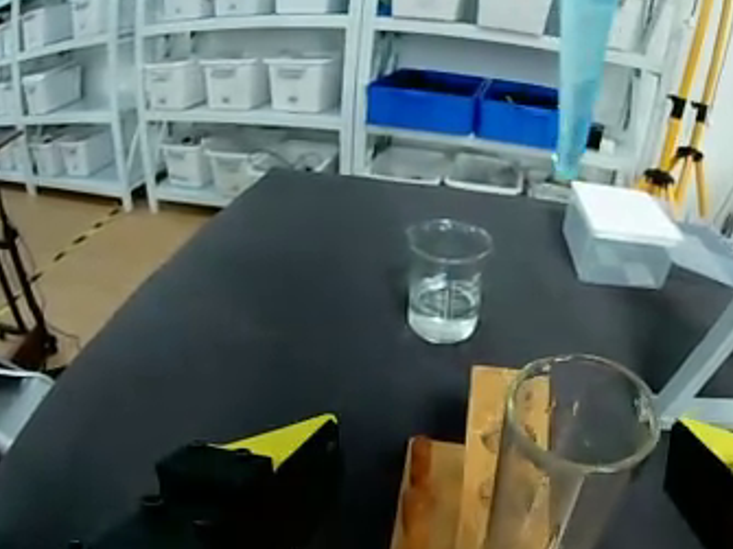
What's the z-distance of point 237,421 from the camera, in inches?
Approximately 12.1 inches.
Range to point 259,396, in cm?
Roughly 32.6 centimeters.
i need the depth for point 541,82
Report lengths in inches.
Looks like 77.2 inches.
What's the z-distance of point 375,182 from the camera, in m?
Its depth is about 0.657 meters.
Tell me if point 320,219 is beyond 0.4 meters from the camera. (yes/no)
yes
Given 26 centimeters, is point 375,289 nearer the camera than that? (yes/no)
no
